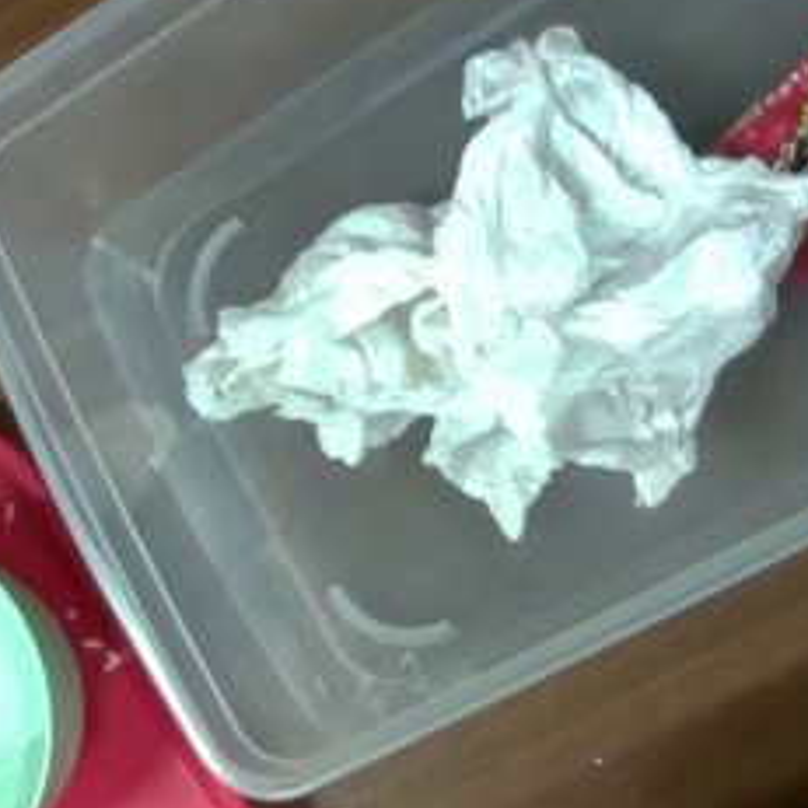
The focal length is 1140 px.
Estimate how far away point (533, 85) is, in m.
0.30
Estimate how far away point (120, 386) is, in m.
0.33
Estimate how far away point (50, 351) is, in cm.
27.3
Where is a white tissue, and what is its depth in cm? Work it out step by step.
Pixel: (526, 313)
Endpoints: (370, 206), (705, 401)
Apparent size = √((705 − 370)² + (401 − 206)²) = 388 px
Physical size ≈ 10.8 cm
Depth = focal length × physical size ÷ apparent size = 1140 × 10.8 ÷ 388 = 31.7 cm
